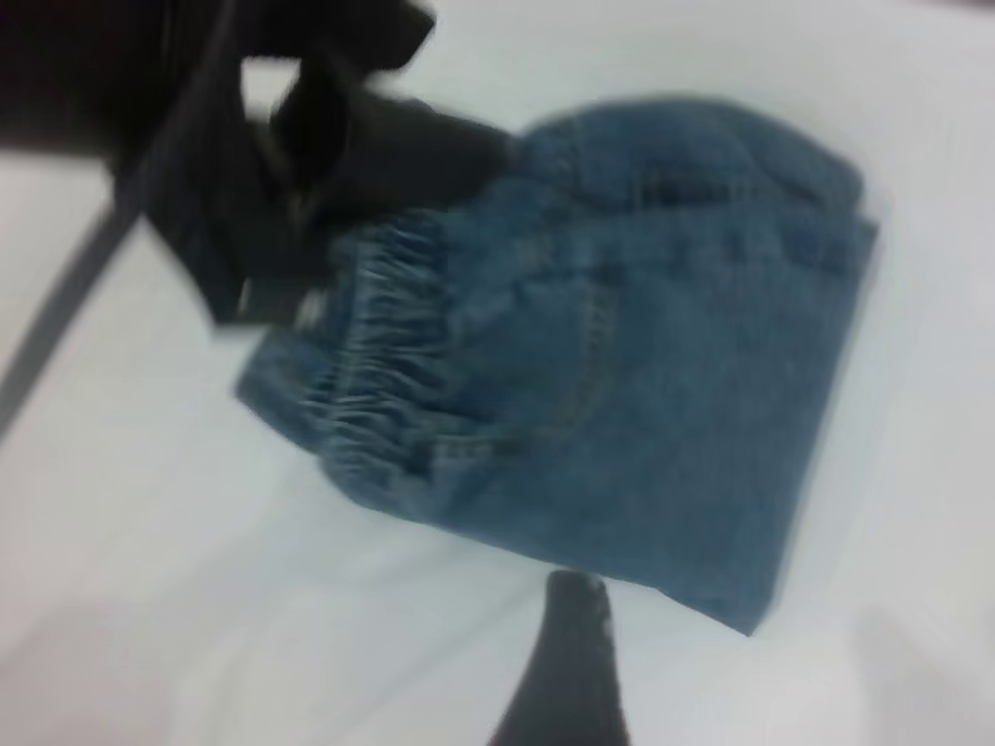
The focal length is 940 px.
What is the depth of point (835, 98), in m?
0.438
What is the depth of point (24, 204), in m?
0.644
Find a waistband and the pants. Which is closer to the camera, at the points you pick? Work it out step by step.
Waistband: at (381, 350), depth ≈ 44.7 cm
Pants: at (653, 358), depth ≈ 39.2 cm
Depths: 39.2 < 44.7
Closer to the camera: pants
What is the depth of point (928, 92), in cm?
42.1
